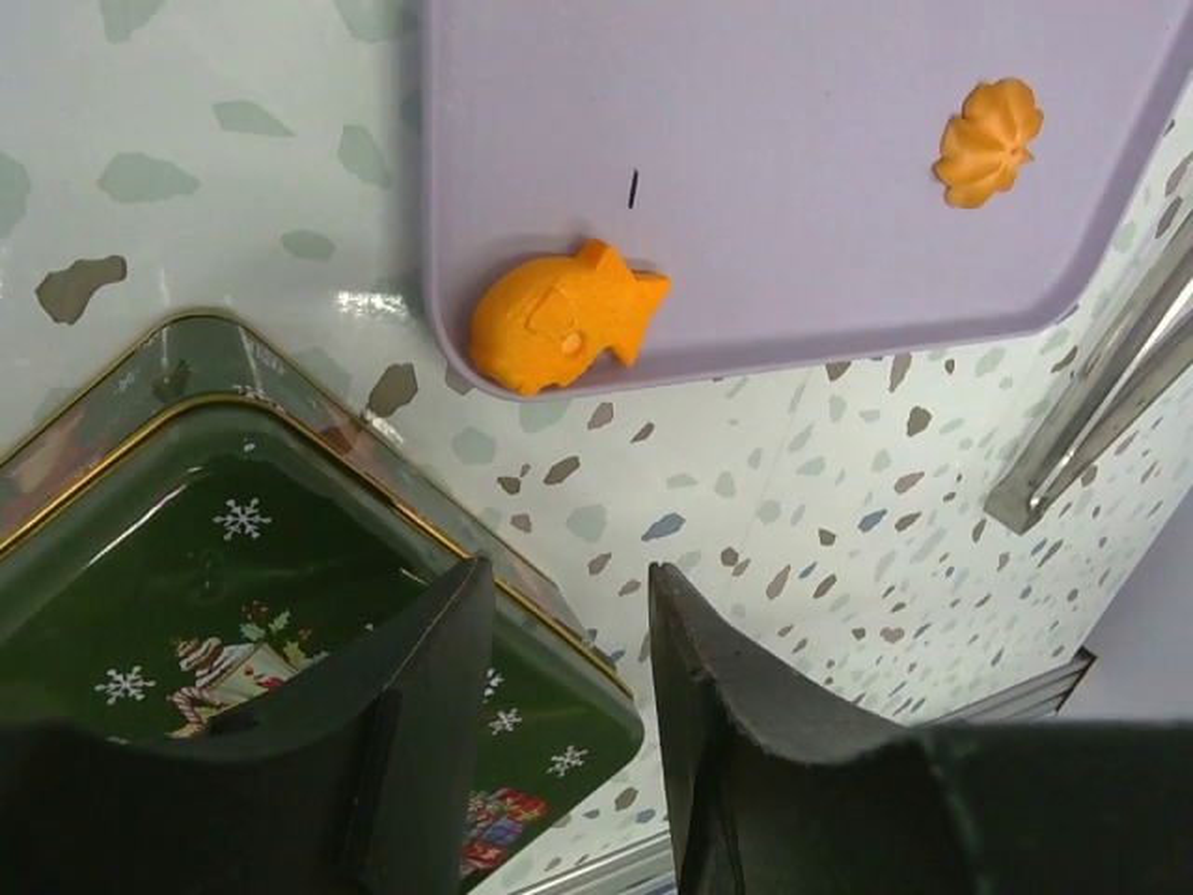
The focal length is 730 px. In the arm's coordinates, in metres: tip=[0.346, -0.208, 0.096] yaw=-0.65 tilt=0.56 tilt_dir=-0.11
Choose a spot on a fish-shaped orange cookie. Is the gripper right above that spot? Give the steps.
Fish-shaped orange cookie: at (560, 323)
Spot straight below the gripper: (439, 399)
Offset right in the picture ≈ 0.027 m
Offset up in the picture ≈ 0.027 m
Picture right, in the arm's axes = (cos(yaw), sin(yaw)) = (cos(-0.65), sin(-0.65)) = (0.796, -0.605)
Picture up, in the arm's axes = (-sin(yaw), cos(yaw)) = (0.605, 0.796)
Move = offset right * picture right + offset up * picture up = 0.027 * (0.796, -0.605) + 0.027 * (0.605, 0.796) = (0.038, 0.005) m
Goal = tip + move = (0.346, -0.208) + (0.038, 0.005) = (0.384, -0.203) m
Length of the move = sqrt(0.038^2 + 0.005^2) = 0.038 m
Lined up (within 0.02 m)? 0.038 >= 0.02, so no
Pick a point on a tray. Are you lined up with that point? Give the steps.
Tray: at (783, 112)
Spot straight below the gripper: (439, 399)
Offset right in the picture ≈ 0.110 m
Offset up in the picture ≈ 0.071 m
Picture right, in the arm's axes = (cos(yaw), sin(yaw)) = (cos(-0.65), sin(-0.65)) = (0.796, -0.605)
Picture up, in the arm's axes = (-sin(yaw), cos(yaw)) = (0.605, 0.796)
Move = offset right * picture right + offset up * picture up = 0.110 * (0.796, -0.605) + 0.071 * (0.605, 0.796) = (0.131, -0.010) m
Goal = tip + move = (0.346, -0.208) + (0.131, -0.010) = (0.477, -0.218) m
Length of the move = sqrt(0.131^2 + (-0.010)^2) = 0.131 m
Lined up (within 0.02 m)? 0.131 >= 0.02, so no
